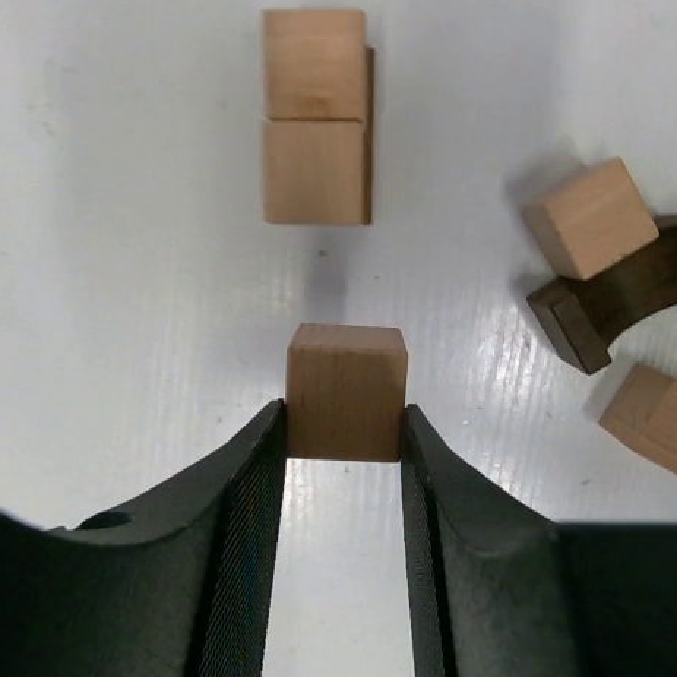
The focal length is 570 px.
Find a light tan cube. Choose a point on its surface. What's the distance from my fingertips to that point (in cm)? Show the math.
Where the fingertips would meet: at (343, 415), depth ≈ 14.9 cm
Light tan cube: at (594, 220), depth ≈ 18.8 cm
Ahead = object depth - fingertip depth = 18.8 - 14.9 = 3.9 cm
Right of the fingertips ≈ 8.1 cm
Down from the fingertips ≈ -6.0 cm
Total distance = sqrt(ahead^2 + right^2 + down^2) = sqrt(3.9^2 + 8.1^2 + (-6.0)^2) = 10.8 cm
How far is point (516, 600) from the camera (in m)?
0.042
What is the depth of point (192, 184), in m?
0.214
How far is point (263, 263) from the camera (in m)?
0.220
